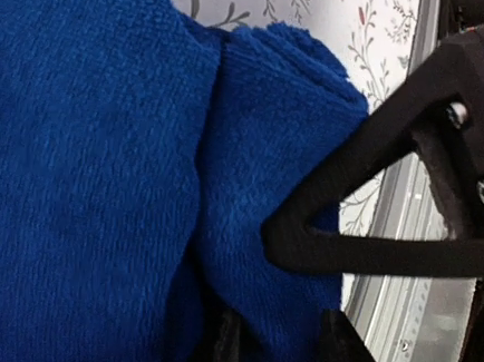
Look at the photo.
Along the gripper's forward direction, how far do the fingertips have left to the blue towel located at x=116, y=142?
approximately 0.7 centimeters
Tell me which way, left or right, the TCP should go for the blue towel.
left
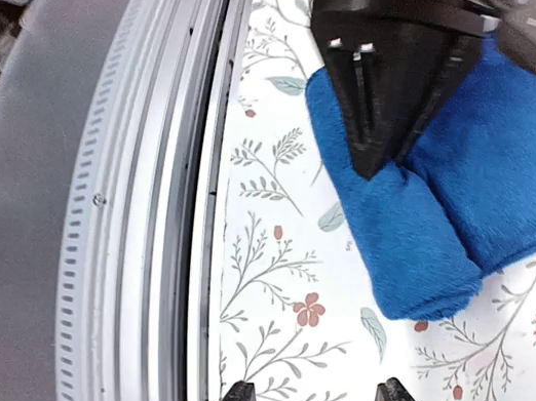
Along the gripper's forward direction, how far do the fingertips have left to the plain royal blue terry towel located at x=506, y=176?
approximately 9.1 centimeters
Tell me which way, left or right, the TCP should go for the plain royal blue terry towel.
right
